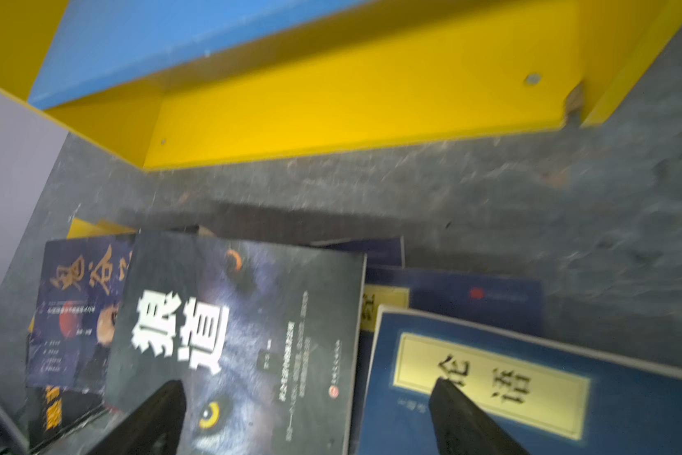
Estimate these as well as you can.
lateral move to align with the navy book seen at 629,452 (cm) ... right 15.3
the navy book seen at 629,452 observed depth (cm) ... 13.0
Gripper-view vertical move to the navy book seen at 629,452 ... down
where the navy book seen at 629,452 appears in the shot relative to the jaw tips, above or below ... below
